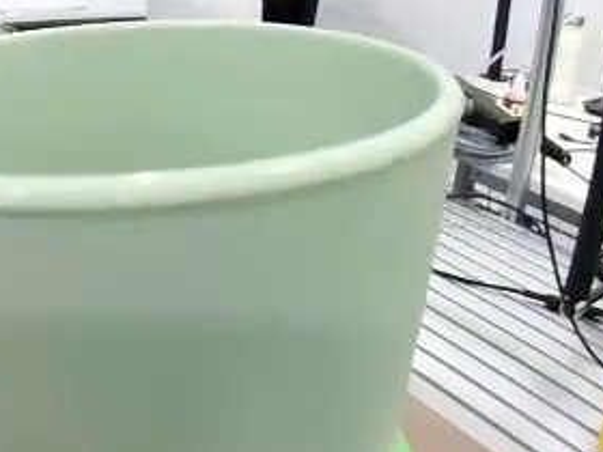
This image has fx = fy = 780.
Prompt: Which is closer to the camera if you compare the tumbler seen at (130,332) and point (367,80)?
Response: tumbler seen at (130,332)

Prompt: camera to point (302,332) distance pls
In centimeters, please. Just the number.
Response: 7.5

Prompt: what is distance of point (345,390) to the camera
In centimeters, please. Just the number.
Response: 8.4

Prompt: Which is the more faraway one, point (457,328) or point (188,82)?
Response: point (457,328)

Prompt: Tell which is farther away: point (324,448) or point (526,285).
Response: point (526,285)

